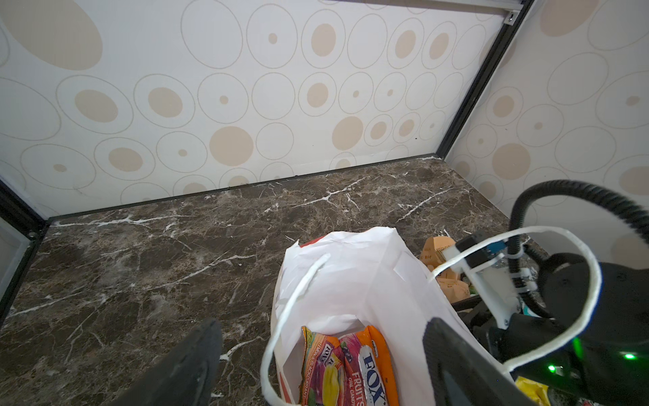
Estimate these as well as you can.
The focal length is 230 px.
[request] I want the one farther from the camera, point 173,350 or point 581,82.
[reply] Point 581,82
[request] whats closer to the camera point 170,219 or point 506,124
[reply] Point 170,219
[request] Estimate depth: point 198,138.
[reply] 0.535 meters
